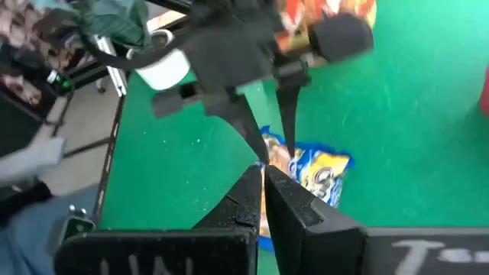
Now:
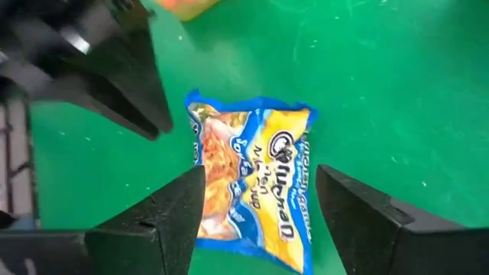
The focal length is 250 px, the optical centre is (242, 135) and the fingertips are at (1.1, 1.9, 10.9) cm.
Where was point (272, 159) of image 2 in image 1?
[317, 183]
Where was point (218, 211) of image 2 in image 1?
[264, 212]
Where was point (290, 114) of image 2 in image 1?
[334, 158]
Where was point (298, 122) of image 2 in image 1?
[339, 164]
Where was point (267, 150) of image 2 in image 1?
[312, 177]
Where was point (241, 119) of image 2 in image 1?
[298, 153]
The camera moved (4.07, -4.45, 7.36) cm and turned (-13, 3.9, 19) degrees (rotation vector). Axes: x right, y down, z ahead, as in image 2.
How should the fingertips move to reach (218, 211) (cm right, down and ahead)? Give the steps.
Match in image 1: (264, 212)
Lens distortion: small
With the camera's turn undone = (264, 212) rotated by (13, -3.9, -19) degrees = (260, 146)
Disparity in y = 146 - 211 = -65 px
Pixels from centre = 146 - 135 = 11 px
Depth = (focal length * move down - pixels from centre * move ahead) / disparity = (250 * (-4.45) - 11 * 7.36) / (-65) = (-1112.5 - 80.96) / (-65) = -1193.46 / (-65) = 18.4 cm
Right of the camera = (x - centre x) * depth / focal length = (218 - 242) * 18.4 / 250 = -1.8 cm
Down from the camera = (y - centre y) * depth / focal length = (211 - 135) * 18.4 / 250 = 5.6 cm
From the fingertips = (right, down, depth) - fingertips = (-1.8, 5.6, 18.4) - (1.1, 1.9, 10.9) = (-2.9, 3.7, 7.5) cm
If I closed now, would that point be between the fingertips? no
